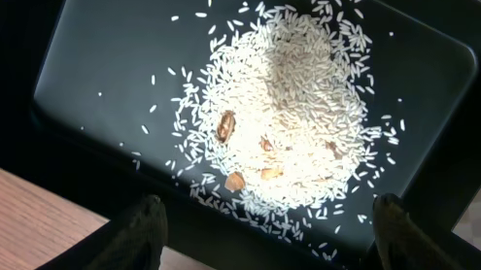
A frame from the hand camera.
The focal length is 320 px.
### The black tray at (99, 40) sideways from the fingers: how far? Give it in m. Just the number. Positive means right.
-0.106

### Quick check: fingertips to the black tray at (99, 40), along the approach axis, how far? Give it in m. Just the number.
0.126

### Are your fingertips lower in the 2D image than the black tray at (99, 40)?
yes

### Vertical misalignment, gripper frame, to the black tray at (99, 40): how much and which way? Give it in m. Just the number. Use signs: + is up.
0.018

